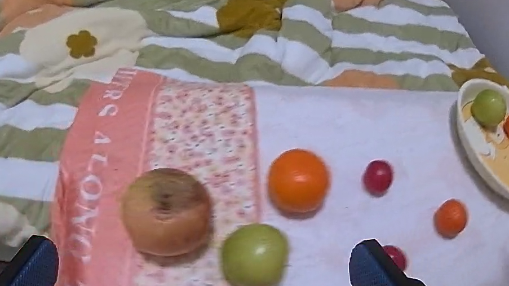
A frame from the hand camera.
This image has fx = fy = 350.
Q: Which is the smaller object in reality, the green apple at pixel (x=255, y=256) or the brown apple at pixel (x=166, y=211)?
A: green apple
Q: Hey, how would you shift the green apple at pixel (x=255, y=256) so it ends up where the brown apple at pixel (x=166, y=211) is? Use the camera's left/right, up/down and forward/back. Measure in metres. Use signs: + is right and down and forward.
A: [-0.065, -0.034, 0.003]
